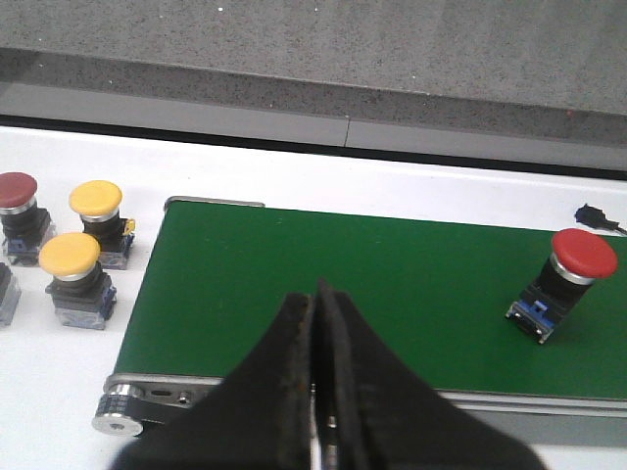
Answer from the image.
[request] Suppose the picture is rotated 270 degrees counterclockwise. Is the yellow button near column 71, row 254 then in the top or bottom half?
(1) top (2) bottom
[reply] (1)
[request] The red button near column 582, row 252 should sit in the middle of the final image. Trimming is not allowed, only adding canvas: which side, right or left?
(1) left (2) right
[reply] (2)
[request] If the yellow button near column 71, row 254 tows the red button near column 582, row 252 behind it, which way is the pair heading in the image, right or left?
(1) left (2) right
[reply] (1)
